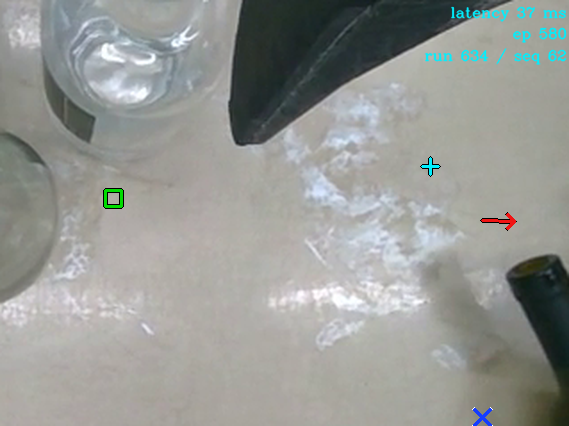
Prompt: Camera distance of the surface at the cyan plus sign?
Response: 0.523 meters

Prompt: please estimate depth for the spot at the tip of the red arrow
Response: 0.537 meters

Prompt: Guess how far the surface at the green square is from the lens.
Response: 0.462 meters

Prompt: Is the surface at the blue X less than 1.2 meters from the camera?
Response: yes

